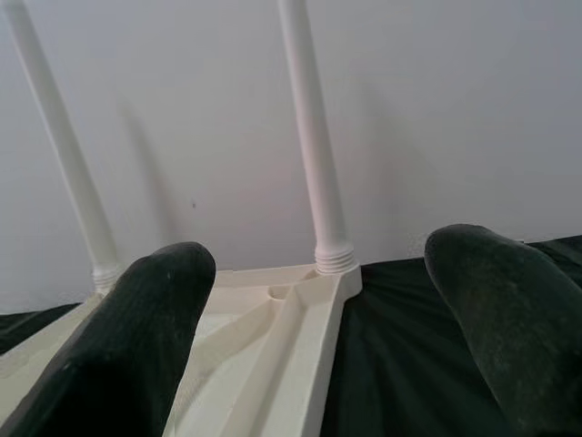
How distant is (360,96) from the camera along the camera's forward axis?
1.662 feet

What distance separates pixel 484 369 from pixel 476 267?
21 millimetres

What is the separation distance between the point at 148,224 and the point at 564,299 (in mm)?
636

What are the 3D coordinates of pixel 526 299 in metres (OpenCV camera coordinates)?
(0.041, 0.015, 0.065)

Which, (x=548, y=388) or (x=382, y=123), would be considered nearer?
(x=548, y=388)

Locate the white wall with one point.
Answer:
(436,91)

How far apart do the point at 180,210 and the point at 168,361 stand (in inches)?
22.20

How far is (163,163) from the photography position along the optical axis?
599 millimetres

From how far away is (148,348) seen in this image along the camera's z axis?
64mm

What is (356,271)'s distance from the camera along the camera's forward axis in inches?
17.63

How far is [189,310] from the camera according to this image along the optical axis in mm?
81

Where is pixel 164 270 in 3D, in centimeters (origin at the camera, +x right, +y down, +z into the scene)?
(-2.6, 1.2, 7.6)

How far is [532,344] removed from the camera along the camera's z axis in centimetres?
6.3

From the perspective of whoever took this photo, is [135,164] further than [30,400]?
Yes

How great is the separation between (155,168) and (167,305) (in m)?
0.58

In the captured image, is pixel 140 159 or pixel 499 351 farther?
pixel 140 159

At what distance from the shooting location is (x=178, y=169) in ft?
1.96

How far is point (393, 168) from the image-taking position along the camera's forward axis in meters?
0.52
